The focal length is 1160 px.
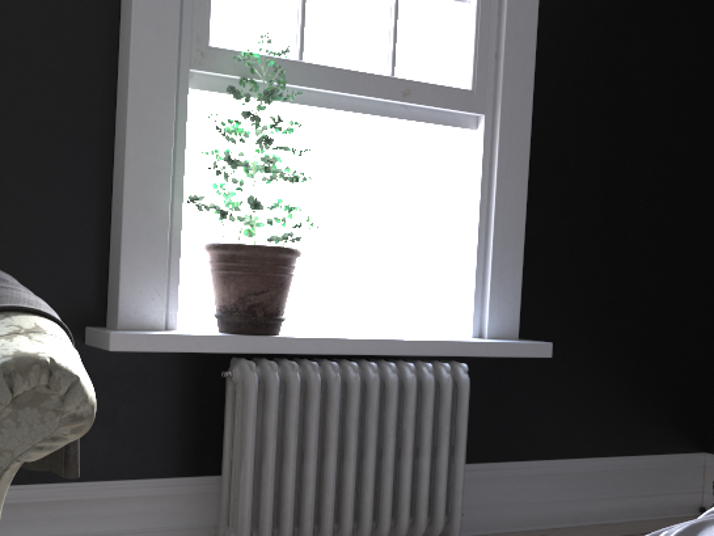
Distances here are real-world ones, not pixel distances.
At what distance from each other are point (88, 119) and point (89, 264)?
0.53 m

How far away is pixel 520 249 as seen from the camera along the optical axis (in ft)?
17.1

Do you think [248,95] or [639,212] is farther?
[639,212]

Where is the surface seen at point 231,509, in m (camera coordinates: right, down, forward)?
(-0.48, 0.92, 4.42)

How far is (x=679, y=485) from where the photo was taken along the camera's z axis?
5.90 metres

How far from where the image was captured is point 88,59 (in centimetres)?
441

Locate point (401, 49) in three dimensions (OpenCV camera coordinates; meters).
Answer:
(0.19, -0.92, 4.96)

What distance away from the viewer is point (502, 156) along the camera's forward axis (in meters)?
5.16

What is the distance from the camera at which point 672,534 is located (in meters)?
2.65

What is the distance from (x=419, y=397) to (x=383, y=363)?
9.1 inches

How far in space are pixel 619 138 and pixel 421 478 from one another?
6.73ft

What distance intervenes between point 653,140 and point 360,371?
2.13 meters

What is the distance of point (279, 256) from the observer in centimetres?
443

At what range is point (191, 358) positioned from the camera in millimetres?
4629

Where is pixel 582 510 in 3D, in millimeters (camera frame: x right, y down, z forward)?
(1099, 1184, 5563)

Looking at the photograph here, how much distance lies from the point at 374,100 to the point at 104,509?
198 centimetres

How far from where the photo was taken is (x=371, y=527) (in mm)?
4600

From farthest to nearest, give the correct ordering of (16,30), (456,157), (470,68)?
(456,157) → (470,68) → (16,30)

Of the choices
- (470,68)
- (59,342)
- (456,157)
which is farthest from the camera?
(456,157)

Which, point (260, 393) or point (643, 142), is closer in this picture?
point (260, 393)

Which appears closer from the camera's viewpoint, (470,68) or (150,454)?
(150,454)

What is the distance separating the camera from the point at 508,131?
5.17 metres

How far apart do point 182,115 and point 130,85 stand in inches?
9.1
